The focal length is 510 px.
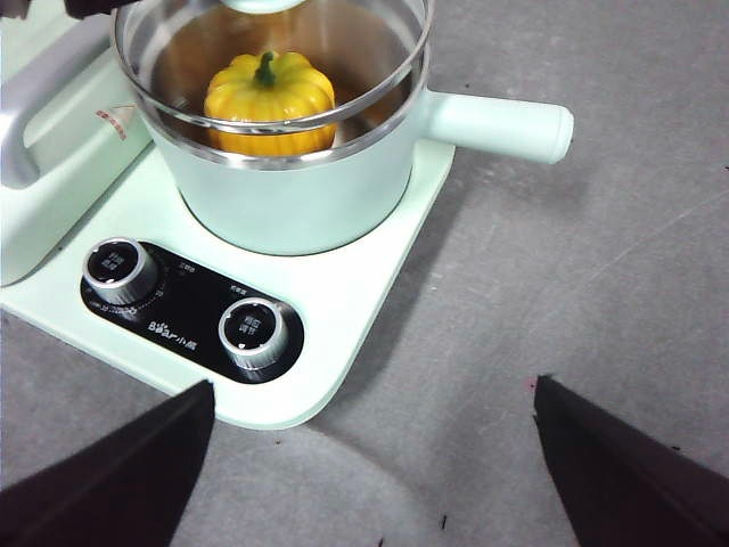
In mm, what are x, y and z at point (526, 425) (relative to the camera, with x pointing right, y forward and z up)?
(96, 322, -96)

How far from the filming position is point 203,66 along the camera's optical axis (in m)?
0.315

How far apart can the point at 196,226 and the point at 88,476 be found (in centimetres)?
25.7

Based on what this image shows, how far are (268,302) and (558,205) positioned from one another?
25.2 cm

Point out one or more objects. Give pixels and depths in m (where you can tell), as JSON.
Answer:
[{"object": "glass lid", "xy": [352, 47]}, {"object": "steamer", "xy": [297, 194], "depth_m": 0.258}, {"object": "yellow-orange pumpkin", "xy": [270, 99], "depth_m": 0.303}]

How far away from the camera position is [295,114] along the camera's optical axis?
0.302 metres

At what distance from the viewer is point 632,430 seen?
0.094 m

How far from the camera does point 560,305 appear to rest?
364 millimetres

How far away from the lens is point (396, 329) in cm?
35.1

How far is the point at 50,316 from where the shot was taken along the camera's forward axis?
287 mm

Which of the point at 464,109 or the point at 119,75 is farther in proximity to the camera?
the point at 119,75

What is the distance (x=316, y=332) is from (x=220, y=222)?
0.279ft

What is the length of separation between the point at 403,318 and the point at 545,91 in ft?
0.869

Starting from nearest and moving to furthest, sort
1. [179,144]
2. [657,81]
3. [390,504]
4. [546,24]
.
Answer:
[179,144] < [390,504] < [657,81] < [546,24]

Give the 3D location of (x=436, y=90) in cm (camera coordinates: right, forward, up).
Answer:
(5.7, 46.8, 16.5)

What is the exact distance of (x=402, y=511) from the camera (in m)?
0.296

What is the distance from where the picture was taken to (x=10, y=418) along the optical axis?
31.4cm

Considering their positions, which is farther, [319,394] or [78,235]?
[78,235]
